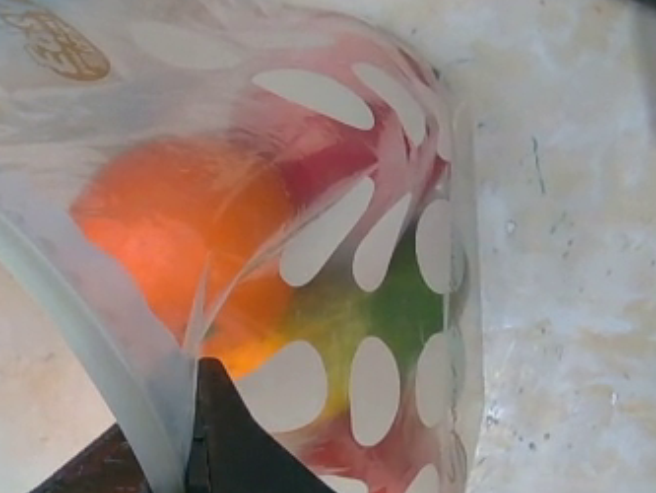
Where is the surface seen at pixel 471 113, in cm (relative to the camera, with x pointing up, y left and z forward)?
(5.7, -6.0, 34.4)

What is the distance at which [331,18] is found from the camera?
13.02 inches

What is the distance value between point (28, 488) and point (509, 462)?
21.4 centimetres

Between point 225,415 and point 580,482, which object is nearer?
point 225,415

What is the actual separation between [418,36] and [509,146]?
0.200ft

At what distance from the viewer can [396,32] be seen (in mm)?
342

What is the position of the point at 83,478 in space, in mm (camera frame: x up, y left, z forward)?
(-26, 28, 84)

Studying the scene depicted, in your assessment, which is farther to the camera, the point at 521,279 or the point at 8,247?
the point at 521,279

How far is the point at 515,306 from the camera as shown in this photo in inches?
13.57

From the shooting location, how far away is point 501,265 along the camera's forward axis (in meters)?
0.344

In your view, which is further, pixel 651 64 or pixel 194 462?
pixel 651 64

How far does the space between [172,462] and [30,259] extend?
1.22 inches

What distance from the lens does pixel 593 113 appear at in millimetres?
346

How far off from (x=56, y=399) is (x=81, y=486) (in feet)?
0.903

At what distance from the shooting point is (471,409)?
13.26 inches

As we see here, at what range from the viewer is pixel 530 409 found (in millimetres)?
345

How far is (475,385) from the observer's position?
33.8 cm

